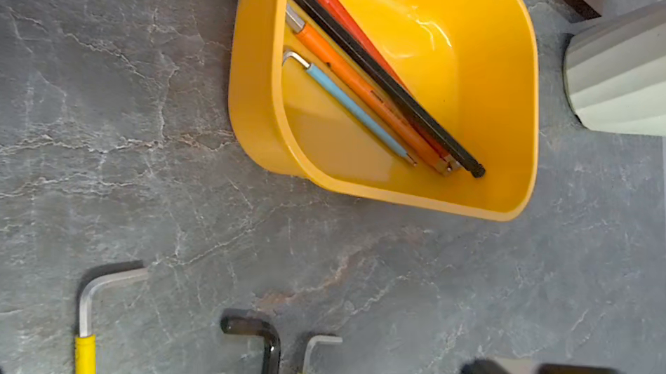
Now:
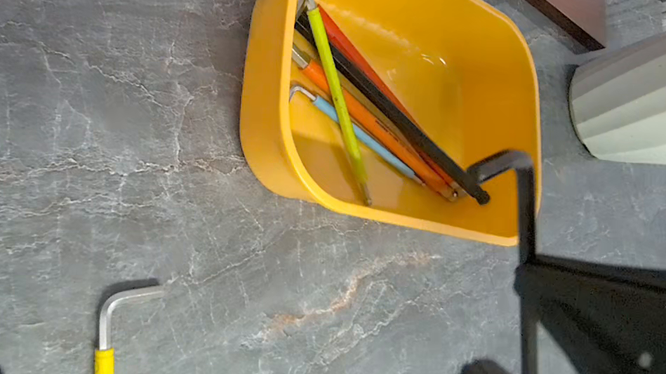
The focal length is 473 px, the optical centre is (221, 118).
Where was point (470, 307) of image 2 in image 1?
[460, 281]
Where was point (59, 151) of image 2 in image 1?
[32, 127]
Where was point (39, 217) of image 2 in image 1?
[12, 198]
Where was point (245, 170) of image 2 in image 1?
[234, 146]
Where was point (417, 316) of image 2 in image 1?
[408, 291]
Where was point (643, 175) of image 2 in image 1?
[631, 145]
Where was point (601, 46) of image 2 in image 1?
[597, 15]
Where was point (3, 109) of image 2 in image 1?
out of view
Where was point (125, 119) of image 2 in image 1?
[105, 92]
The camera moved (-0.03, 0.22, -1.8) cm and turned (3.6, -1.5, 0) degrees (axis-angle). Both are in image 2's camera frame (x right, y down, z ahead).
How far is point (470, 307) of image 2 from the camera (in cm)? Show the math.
In image 1: (460, 281)
Lens distortion: small, but non-square pixels can throw off triangulation
Estimated depth ~ 39.2 cm
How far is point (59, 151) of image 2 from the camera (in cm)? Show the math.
In image 1: (32, 127)
Lens distortion: small
With the camera's turn undone = (32, 127) rotated by (-3.6, 1.5, 0) degrees = (46, 157)
Parallax in x = 46 - 59 = -13 px
Pixels from centre = 46 - 221 = -175 px
Depth = (focal length * move right - pixels from centre * move ahead) / parallax = (473 * (-0.03) - (-175) * (-1.8)) / (-13) = (-14.19 - 315) / (-13) = -329.19 / (-13) = 25.3 cm
